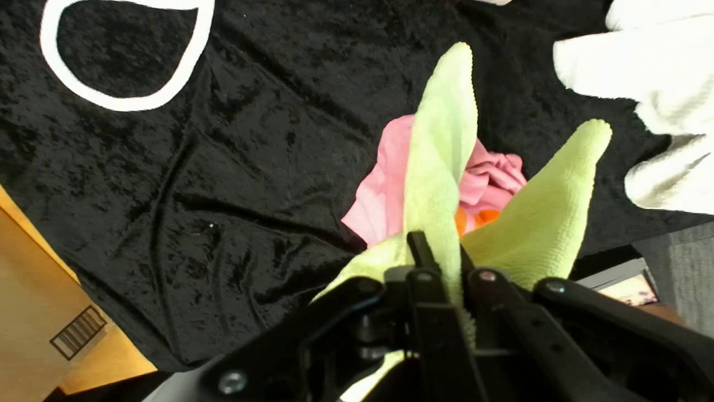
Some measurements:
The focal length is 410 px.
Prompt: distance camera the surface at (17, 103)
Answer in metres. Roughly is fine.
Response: 0.49 m

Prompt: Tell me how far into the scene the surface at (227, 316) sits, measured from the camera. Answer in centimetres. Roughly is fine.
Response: 59 cm

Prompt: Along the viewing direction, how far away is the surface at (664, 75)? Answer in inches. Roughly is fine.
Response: 13 in

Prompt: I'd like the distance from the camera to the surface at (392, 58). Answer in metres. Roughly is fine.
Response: 0.40 m

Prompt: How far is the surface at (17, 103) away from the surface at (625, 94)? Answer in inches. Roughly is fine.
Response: 26 in

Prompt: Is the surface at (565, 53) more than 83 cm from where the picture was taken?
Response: No

